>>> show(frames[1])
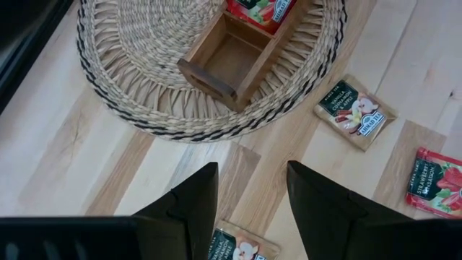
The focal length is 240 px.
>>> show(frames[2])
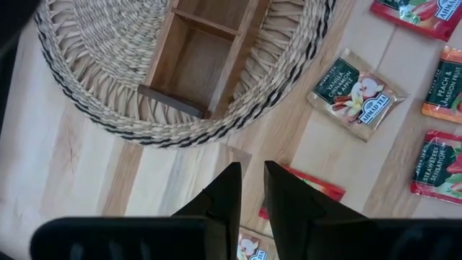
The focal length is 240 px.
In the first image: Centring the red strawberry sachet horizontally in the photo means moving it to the left.
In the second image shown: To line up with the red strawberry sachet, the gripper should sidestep right.
